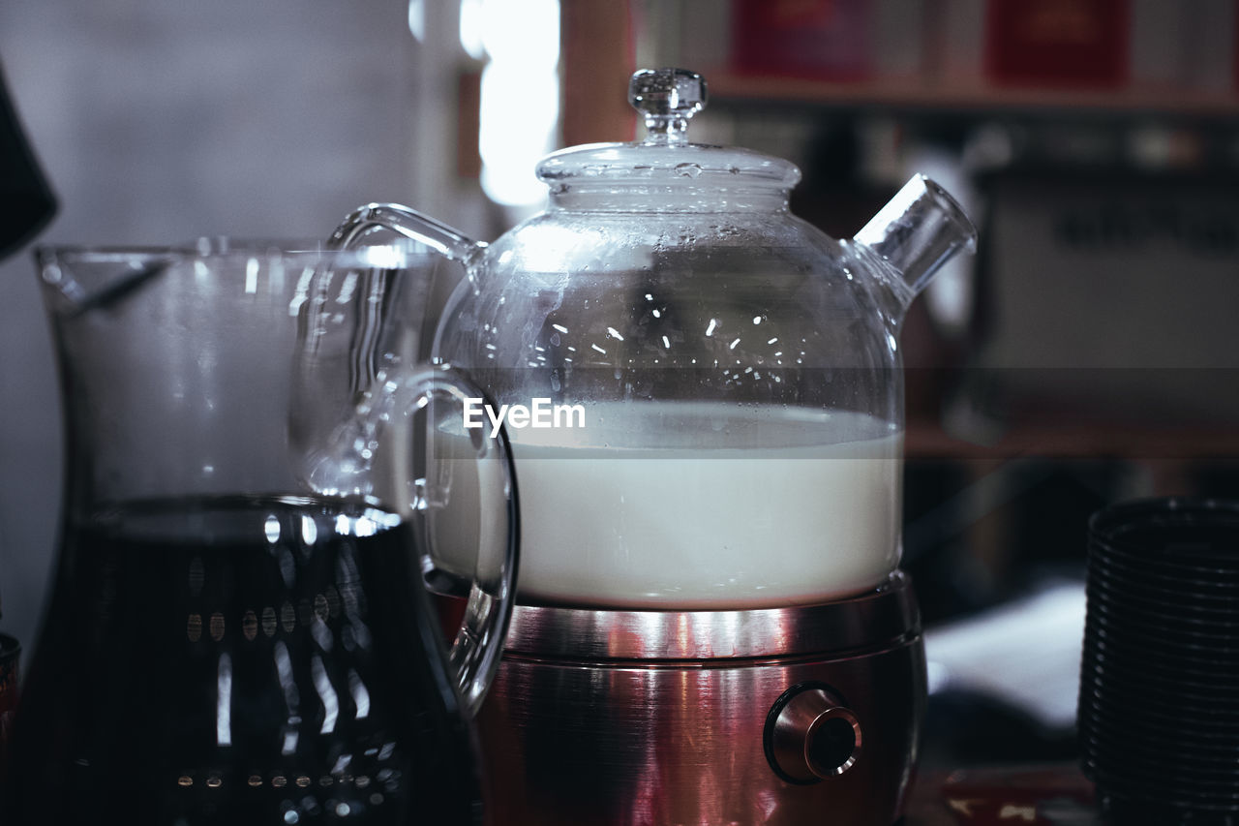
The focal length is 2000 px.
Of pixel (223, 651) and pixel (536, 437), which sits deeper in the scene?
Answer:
Pixel (536, 437).
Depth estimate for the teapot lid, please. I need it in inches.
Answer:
24.0 inches.
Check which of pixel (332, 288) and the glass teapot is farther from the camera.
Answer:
The glass teapot.
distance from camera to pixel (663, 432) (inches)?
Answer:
22.9 inches.
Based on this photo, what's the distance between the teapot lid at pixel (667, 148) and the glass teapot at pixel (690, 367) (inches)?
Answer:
2.8 inches.
